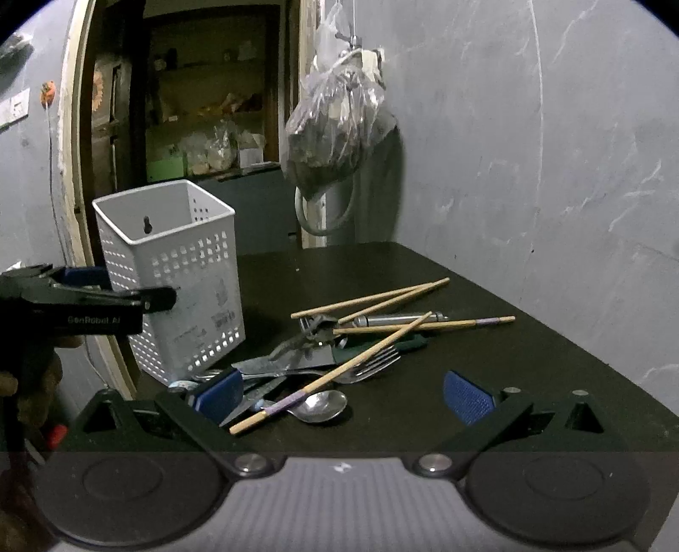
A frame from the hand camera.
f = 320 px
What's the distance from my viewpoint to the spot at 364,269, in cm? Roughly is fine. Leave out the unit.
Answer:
54
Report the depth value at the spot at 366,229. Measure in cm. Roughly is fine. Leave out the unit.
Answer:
86
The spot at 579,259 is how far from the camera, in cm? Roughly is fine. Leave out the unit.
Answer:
30
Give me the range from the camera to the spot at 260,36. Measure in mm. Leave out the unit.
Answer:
1493
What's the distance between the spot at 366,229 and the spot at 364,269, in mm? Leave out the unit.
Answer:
355
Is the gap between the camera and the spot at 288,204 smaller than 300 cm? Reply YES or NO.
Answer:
YES
